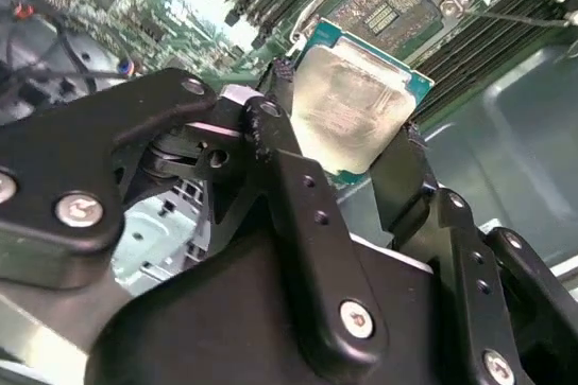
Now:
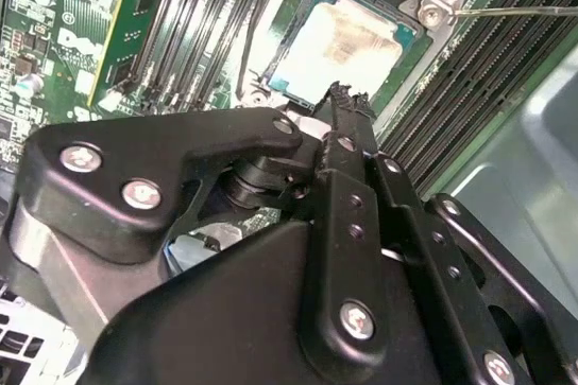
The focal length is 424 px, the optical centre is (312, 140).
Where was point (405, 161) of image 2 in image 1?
hidden
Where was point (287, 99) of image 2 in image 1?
hidden
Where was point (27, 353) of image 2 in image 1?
hidden
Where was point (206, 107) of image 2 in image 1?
[273, 29]
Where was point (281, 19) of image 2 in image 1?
out of view
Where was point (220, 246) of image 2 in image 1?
hidden
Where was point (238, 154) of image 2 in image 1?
on the gripper
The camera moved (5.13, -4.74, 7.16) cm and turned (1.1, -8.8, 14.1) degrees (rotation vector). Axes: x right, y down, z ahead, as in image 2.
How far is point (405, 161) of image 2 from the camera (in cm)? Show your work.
Same point in image 1: hidden, so can't triangulate
Estimated depth ≈ 21.9 cm
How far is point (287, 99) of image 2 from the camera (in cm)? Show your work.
Same point in image 1: hidden, so can't triangulate
Estimated depth ≈ 19.5 cm
